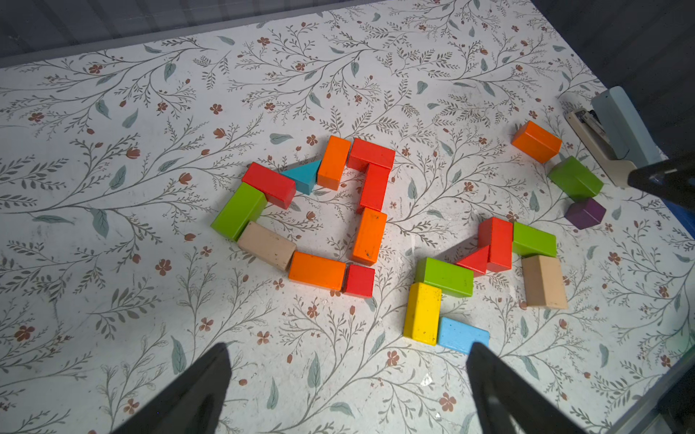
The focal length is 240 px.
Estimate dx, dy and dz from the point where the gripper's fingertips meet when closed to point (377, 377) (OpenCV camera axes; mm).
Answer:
(32, 115, 173)

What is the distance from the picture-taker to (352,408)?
25.6 cm

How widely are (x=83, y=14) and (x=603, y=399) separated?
847 millimetres

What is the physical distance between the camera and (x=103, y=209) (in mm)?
285

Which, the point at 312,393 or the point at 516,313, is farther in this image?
the point at 516,313

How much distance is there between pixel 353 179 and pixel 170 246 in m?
0.24

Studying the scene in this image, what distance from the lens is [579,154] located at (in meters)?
0.42

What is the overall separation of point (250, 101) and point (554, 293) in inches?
18.63

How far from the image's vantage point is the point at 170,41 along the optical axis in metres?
0.38

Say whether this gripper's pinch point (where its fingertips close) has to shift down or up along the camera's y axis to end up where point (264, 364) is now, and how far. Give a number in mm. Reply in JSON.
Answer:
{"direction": "down", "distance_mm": 96}

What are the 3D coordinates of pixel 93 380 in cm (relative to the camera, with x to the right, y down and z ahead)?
(-24.5, 14.8, 23.4)

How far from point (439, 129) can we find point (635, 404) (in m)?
0.41

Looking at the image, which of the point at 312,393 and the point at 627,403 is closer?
the point at 312,393

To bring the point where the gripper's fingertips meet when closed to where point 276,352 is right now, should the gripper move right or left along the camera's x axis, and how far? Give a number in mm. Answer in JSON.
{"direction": "left", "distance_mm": 77}

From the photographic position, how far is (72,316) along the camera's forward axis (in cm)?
24.8

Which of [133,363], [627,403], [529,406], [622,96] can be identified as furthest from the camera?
[622,96]

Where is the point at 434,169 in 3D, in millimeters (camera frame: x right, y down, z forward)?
(131, -66, 367)

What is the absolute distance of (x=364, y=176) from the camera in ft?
1.13

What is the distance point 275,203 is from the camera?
310 mm

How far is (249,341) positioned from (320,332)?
0.252 ft

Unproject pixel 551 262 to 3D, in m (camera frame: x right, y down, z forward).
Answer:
(0.262, 0.055, 0.312)

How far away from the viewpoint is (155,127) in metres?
0.33

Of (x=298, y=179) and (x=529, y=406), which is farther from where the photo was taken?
(x=298, y=179)

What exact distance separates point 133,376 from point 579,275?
1.819 feet

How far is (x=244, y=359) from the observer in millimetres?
256

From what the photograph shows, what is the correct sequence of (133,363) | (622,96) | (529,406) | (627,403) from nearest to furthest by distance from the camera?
(529,406)
(133,363)
(627,403)
(622,96)

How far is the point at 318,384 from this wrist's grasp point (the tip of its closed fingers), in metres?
0.20
